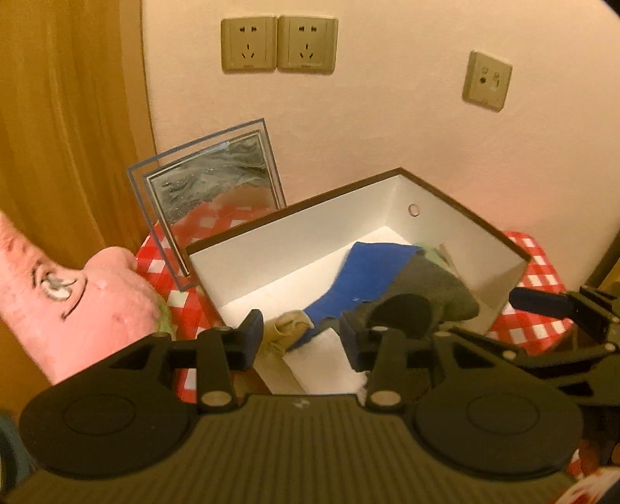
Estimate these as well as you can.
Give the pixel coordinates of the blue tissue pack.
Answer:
No blue tissue pack visible
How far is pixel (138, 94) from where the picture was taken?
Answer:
Around 14.3 inches
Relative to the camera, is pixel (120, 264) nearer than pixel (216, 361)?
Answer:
No
